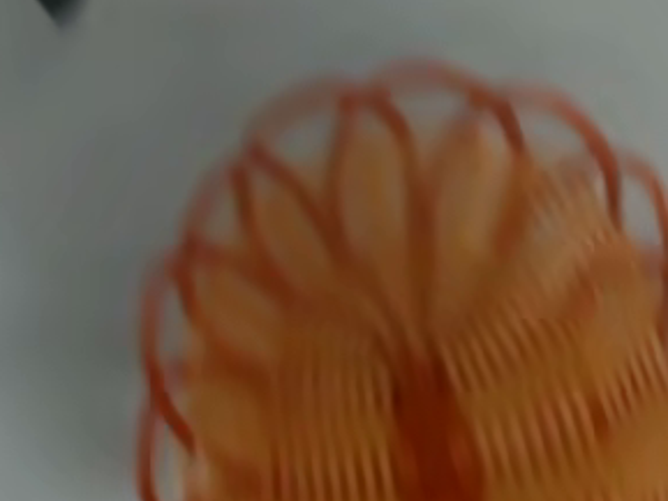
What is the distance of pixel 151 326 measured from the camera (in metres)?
0.312

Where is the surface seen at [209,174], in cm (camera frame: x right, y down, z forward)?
(-3.2, -2.0, 36.3)

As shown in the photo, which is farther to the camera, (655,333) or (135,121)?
(135,121)

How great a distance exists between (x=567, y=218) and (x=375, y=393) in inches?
2.34

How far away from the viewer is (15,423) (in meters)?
0.340

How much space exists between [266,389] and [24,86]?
11.8cm

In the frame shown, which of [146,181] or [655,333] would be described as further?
[146,181]

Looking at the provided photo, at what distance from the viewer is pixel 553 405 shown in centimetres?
31.5

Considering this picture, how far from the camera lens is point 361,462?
12.49 inches

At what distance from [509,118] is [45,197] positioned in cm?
12.4

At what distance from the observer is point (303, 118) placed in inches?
12.97

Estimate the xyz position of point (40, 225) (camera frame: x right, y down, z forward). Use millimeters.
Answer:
(-76, -7, 362)

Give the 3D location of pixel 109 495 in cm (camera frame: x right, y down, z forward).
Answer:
(-5.4, 5.8, 33.0)

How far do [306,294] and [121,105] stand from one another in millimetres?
83

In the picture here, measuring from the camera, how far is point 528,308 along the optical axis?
0.326 meters

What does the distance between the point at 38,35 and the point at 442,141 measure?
0.408 ft

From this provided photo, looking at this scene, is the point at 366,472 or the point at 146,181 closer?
the point at 366,472

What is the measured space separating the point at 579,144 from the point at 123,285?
11.7 centimetres

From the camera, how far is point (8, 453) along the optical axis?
1.105ft

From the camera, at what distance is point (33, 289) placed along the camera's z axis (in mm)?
354

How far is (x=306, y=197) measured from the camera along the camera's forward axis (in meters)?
0.328
